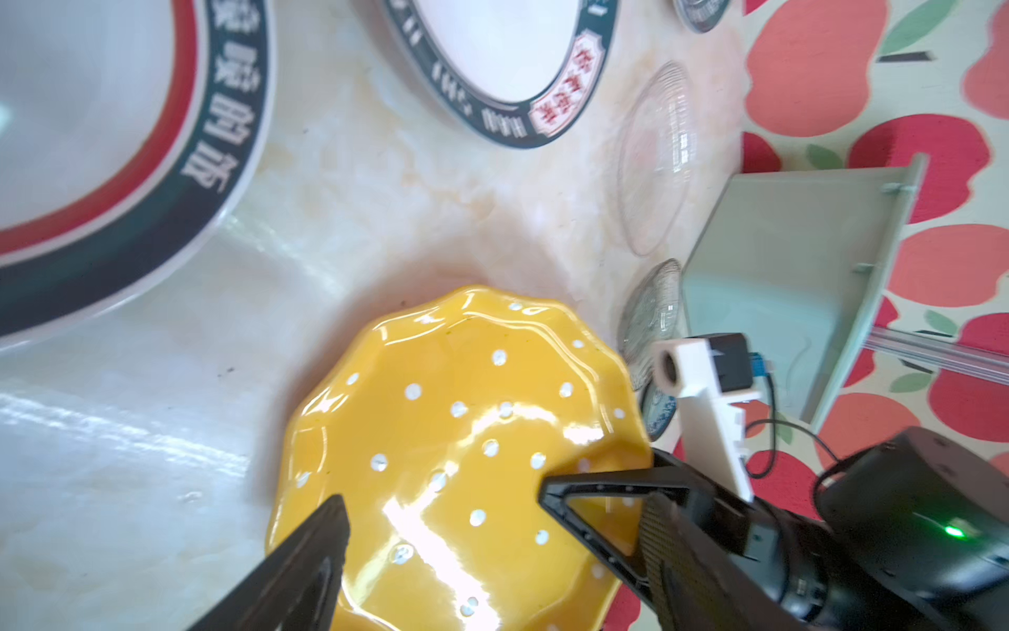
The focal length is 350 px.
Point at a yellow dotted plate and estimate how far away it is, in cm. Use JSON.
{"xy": [478, 395], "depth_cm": 19.1}
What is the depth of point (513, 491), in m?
0.20
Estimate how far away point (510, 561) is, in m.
0.20
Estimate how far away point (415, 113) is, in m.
0.17
